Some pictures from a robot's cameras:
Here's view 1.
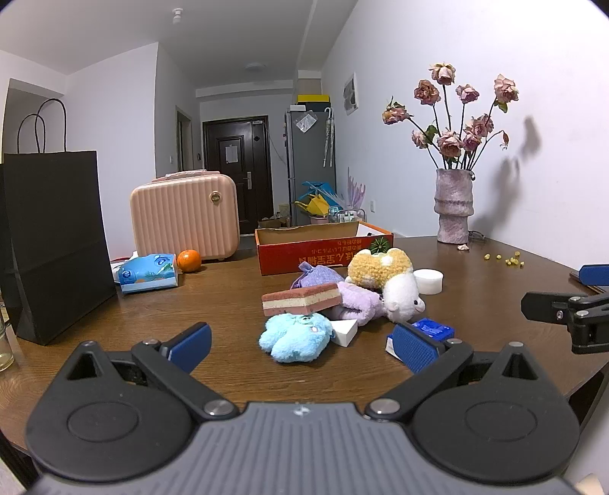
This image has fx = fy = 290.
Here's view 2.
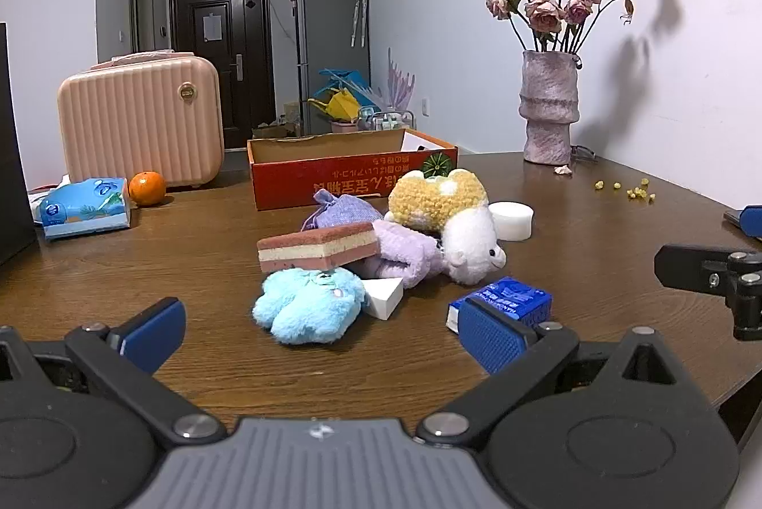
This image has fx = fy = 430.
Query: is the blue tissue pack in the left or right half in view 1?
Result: left
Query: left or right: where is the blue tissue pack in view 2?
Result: left
